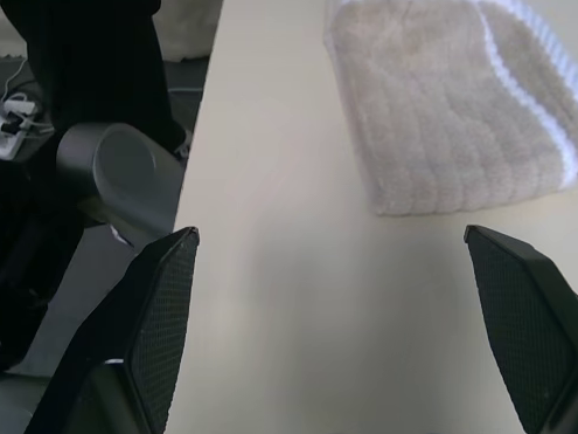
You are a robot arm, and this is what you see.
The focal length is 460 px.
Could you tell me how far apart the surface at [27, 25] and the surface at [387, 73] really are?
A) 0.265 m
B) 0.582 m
B)
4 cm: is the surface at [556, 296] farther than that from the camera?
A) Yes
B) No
A)
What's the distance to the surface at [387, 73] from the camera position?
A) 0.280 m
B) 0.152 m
A)
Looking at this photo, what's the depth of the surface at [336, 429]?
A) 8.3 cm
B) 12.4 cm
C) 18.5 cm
C)
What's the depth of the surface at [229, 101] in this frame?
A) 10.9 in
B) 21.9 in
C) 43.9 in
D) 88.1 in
A)
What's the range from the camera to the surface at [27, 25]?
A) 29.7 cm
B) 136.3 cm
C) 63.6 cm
C)
